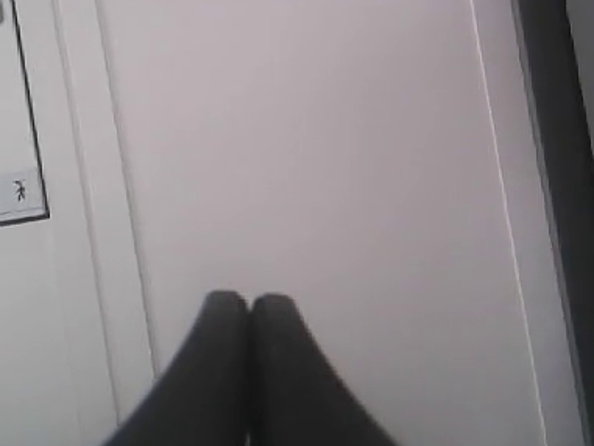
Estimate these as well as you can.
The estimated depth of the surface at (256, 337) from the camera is 10.7 centimetres.
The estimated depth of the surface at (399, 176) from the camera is 119.0 centimetres.
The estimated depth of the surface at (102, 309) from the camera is 120.6 centimetres.
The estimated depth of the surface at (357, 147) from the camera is 118.7 centimetres.
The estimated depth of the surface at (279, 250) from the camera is 119.7 centimetres.
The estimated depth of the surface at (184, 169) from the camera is 119.1 centimetres.
